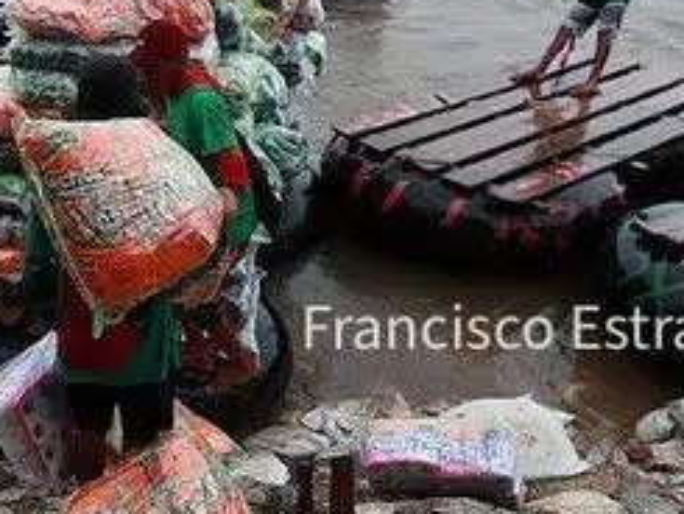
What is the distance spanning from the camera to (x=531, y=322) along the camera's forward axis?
630 centimetres

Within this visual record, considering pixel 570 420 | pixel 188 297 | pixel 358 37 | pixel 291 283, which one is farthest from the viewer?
pixel 358 37

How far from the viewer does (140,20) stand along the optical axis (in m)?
4.70

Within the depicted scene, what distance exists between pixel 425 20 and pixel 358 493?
337 inches

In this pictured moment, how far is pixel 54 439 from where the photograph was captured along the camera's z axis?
3340mm

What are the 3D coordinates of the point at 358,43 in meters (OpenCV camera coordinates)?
(0.12, -2.00, 10.98)

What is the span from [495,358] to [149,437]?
3072mm

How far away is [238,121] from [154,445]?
7.64ft

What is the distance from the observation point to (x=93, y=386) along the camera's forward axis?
3.08m

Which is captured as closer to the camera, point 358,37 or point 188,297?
point 188,297

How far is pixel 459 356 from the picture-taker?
5939 millimetres

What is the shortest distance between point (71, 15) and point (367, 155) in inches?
100

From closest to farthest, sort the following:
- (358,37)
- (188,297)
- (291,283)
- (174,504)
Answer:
(174,504)
(188,297)
(291,283)
(358,37)

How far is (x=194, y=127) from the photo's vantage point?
10.7 ft

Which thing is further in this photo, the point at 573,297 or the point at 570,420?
the point at 573,297

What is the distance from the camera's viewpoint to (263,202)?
146 inches

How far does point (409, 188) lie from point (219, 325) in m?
2.19

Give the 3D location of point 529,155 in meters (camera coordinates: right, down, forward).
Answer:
(1.05, -0.58, 6.96)

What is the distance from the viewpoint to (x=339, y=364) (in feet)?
18.9

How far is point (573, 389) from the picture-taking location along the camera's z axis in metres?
5.80

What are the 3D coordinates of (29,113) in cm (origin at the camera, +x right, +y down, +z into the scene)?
(-133, -62, 473)

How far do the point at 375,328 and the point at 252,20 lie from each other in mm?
1724

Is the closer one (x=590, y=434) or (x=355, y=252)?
(x=590, y=434)
